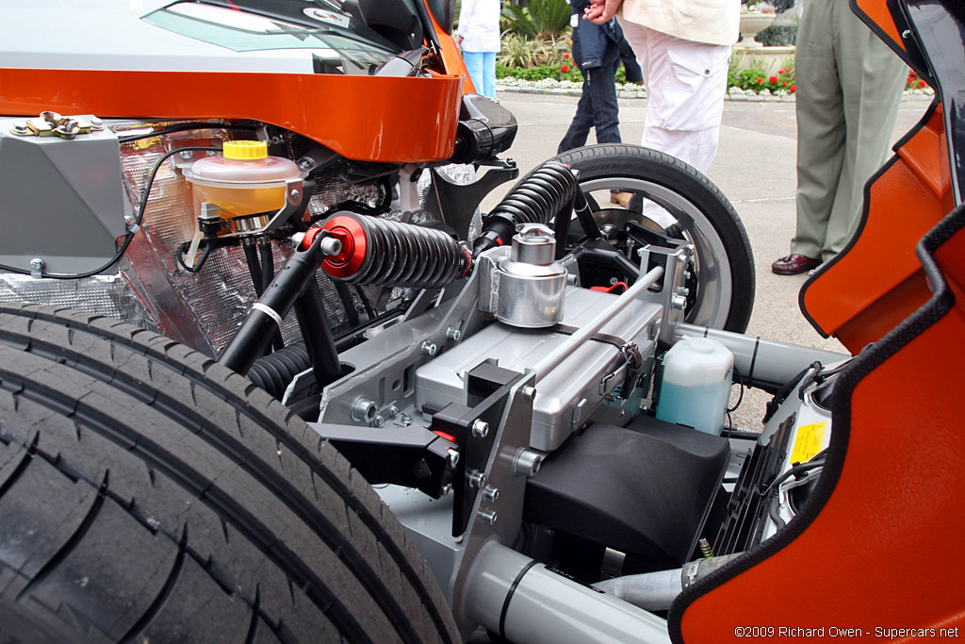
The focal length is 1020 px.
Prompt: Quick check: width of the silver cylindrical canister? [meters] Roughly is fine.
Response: 0.1 m

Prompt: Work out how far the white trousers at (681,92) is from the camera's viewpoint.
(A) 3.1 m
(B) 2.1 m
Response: A

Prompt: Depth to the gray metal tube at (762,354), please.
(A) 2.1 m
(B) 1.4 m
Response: A

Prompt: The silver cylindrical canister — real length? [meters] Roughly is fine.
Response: 0.2 m

